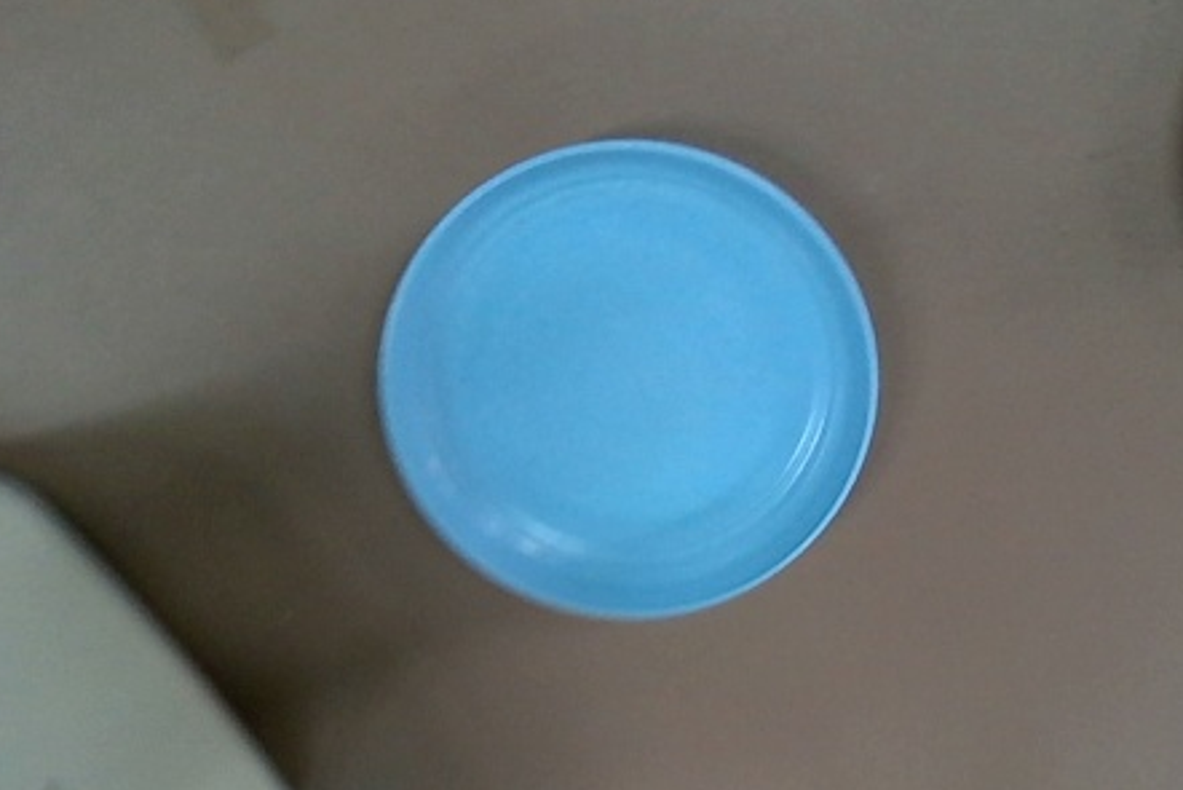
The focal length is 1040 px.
<question>Width of the bright blue plate located at (627, 378) please.</question>
<answer>20.1 centimetres</answer>
<question>Give me the depth of the toaster located at (17, 753).</question>
<answer>36.0 centimetres</answer>
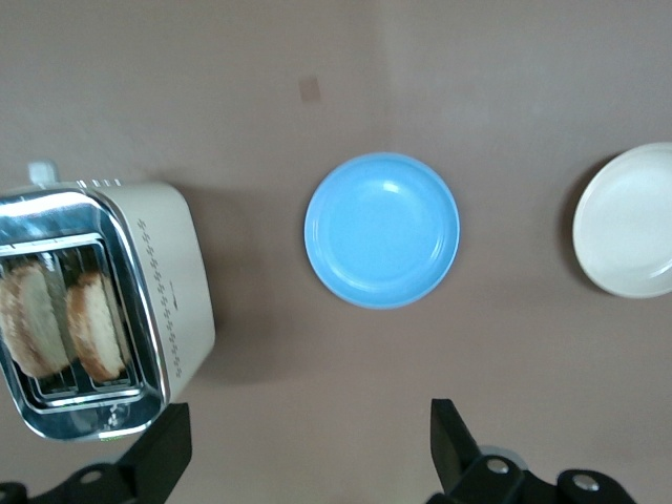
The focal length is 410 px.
<question>Width of the blue plate located at (382, 230) please.</question>
<answer>20.4 centimetres</answer>
<question>Give me the depth of the toaster located at (173, 278).</question>
<answer>44.1 centimetres</answer>
